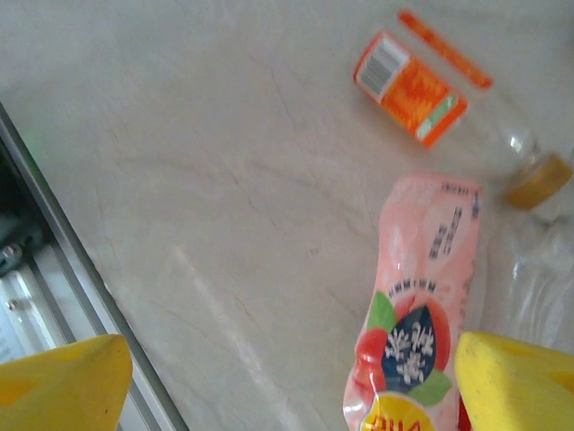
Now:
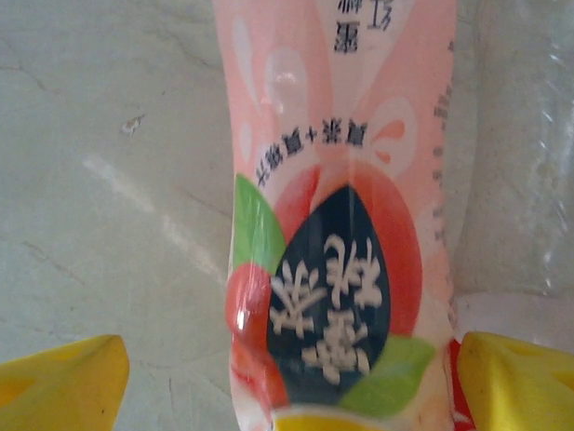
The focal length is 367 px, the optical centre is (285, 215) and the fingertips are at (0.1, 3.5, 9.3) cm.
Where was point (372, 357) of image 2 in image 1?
[425, 376]
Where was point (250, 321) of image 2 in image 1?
[375, 350]
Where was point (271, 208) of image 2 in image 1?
[392, 307]
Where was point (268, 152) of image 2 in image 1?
[395, 284]
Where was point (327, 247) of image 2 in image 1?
[413, 326]
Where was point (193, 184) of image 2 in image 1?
[335, 289]
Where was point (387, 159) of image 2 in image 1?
[442, 299]
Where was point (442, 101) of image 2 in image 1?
[467, 283]
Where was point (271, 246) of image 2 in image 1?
[389, 322]
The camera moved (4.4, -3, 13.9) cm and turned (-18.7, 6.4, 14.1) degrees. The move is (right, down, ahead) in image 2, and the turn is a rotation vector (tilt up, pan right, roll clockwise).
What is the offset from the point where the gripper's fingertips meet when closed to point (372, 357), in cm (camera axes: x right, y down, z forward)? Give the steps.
In image 1: (425, 376)
Lens distortion: small
With the camera's turn undone = (425, 376) rotated by (18.7, -6.4, -14.1) degrees = (389, 215)
Shift in y = 215 - 357 = -142 px
Pixels from centre = 215 - 215 = 0 px
Depth = (focal length · move down - pixels from centre · move ahead) / shift = (367 · (-3) - 0 · 13.9) / (-142) = (-1101 - 0) / (-142) = -1101 / (-142) = 7.8 cm
Right of the camera = (x - centre x) · depth / focal length = (372 - 285) · 7.8 / 367 = 1.8 cm
Down from the camera = (y - centre y) · depth / focal length = (357 - 215) · 7.8 / 367 = 3.0 cm
From the fingertips = (right, down, depth) - fingertips = (1.8, 3.0, 7.8) - (0.1, 3.5, 9.3) = (1.7, -0.5, -1.5) cm
Would closing now pinch that exact spot? maybe
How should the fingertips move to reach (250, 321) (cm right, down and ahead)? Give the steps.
In image 1: (375, 350)
Lens distortion: small
With the camera's turn undone = (375, 350) rotated by (18.7, -6.4, -14.1) degrees = (343, 205)
Shift in y = 205 - 321 = -116 px
Pixels from centre = 205 - 215 = -10 px
Depth = (focal length · move down - pixels from centre · move ahead) / shift = (367 · (-3) - (-10) · 13.9) / (-116) = (-1101 - (-139)) / (-116) = -962 / (-116) = 8.3 cm
Right of the camera = (x - centre x) · depth / focal length = (250 - 285) · 8.3 / 367 = -0.8 cm
Down from the camera = (y - centre y) · depth / focal length = (321 - 215) · 8.3 / 367 = 2.4 cm
From the fingertips = (right, down, depth) - fingertips = (-0.8, 2.4, 8.3) - (0.1, 3.5, 9.3) = (-0.9, -1.1, -1.0) cm
Would closing now pinch that exact spot? maybe
